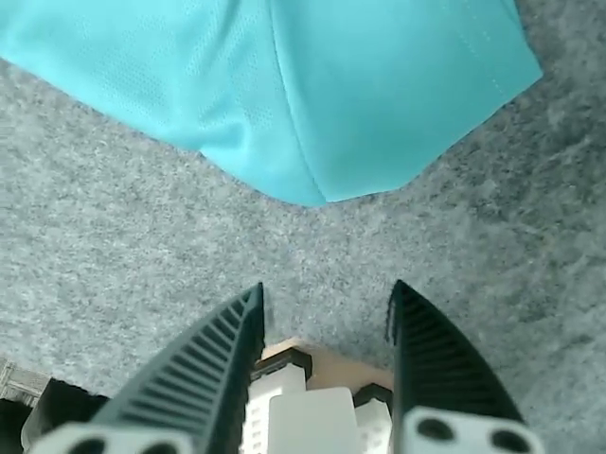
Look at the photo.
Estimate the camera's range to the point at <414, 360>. 9.4cm
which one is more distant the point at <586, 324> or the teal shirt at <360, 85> the point at <586, 324>
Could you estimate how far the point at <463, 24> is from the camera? 15.4cm
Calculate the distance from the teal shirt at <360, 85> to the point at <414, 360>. 10.4cm
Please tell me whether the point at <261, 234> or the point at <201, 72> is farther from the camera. the point at <261, 234>
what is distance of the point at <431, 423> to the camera 7.6cm
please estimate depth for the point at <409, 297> 11.8cm
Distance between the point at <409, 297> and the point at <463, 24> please 10.4cm
